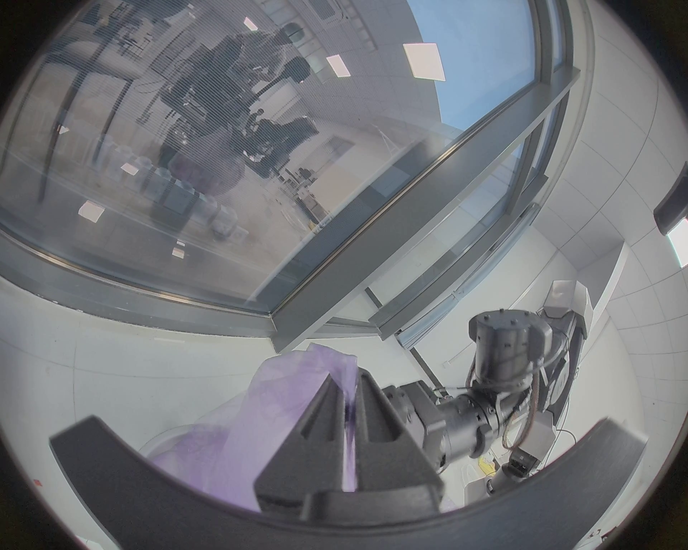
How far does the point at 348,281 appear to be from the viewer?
0.626 meters

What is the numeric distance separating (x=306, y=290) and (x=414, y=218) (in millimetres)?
452

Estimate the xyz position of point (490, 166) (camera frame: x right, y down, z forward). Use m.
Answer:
(0.514, -0.383, 0.488)

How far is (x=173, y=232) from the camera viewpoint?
1.038ft

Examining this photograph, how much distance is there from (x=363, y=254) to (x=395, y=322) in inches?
59.32

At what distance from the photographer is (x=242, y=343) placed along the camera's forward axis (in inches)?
23.75

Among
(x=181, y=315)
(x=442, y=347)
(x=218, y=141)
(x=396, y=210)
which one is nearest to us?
(x=218, y=141)

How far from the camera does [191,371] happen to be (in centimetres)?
39.2

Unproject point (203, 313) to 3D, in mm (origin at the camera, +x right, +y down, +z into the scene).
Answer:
(-433, 117, 491)

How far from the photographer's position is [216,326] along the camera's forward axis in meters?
0.515

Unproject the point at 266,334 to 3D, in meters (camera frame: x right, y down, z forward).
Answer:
(-0.309, 0.238, 0.704)

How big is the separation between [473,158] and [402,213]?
13.61 inches

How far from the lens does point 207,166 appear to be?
0.926 ft

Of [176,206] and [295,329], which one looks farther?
[295,329]

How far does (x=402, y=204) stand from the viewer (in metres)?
0.613

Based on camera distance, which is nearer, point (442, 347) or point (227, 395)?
point (227, 395)

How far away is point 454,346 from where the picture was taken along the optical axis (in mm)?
2331

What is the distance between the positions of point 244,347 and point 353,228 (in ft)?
1.923

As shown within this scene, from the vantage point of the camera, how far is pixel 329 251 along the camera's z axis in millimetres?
670

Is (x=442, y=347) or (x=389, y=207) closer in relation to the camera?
(x=389, y=207)

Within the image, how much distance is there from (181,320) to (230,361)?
0.209 metres

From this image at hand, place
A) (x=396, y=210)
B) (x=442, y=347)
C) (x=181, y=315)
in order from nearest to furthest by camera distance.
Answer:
1. (x=181, y=315)
2. (x=396, y=210)
3. (x=442, y=347)

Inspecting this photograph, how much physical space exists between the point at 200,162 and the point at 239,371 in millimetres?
602
